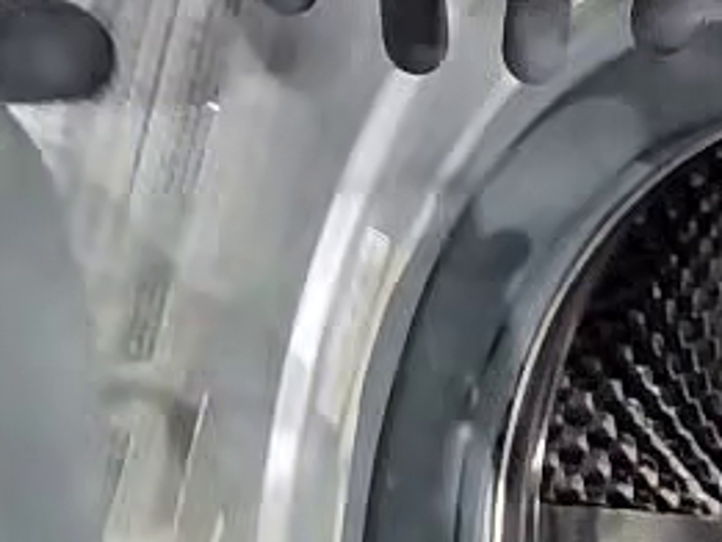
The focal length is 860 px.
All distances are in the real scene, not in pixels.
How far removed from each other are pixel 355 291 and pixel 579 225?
0.428 feet

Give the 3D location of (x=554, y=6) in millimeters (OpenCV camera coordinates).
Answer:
(39, -53, 166)

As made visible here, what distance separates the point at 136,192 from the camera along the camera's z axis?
0.592 metres

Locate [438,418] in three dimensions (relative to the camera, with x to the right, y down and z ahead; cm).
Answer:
(3.3, 6.1, 36.5)

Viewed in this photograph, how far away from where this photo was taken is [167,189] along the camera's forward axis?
59.5cm

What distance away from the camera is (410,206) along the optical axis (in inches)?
15.48

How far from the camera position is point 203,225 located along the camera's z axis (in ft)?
2.000

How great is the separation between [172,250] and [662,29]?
0.491 meters

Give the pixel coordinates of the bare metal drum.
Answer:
[706, 454]

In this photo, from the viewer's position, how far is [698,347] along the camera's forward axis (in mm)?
524

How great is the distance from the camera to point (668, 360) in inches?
20.20

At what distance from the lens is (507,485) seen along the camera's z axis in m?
0.379

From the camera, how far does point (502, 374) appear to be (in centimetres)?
36.6

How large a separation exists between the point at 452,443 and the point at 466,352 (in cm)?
3.9

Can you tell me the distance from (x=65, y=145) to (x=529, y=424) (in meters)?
0.354

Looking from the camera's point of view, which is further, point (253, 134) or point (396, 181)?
point (253, 134)
